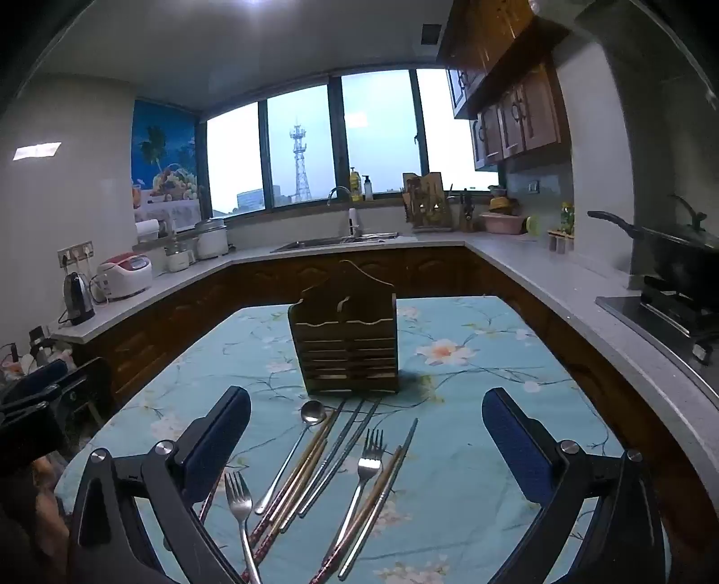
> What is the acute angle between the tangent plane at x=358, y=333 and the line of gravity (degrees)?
approximately 0°
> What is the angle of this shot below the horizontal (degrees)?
approximately 17°
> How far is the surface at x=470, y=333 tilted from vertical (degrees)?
approximately 90°
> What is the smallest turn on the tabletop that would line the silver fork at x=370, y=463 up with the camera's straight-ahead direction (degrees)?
approximately 18°
